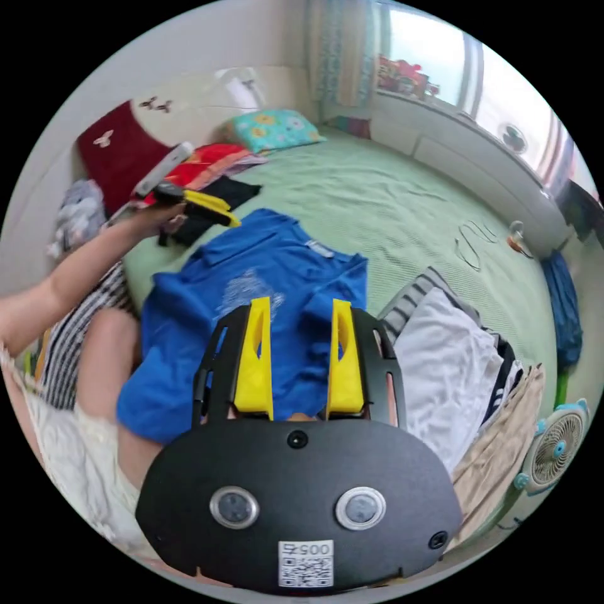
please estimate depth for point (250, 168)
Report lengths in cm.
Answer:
Around 59.1 cm
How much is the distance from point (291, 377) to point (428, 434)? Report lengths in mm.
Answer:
Around 213 mm
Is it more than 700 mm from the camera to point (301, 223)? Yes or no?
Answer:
No
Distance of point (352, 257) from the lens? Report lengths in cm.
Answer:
Around 34.3 cm
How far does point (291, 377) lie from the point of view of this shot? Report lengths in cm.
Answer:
Around 24.7 cm
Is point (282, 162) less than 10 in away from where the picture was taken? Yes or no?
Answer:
No
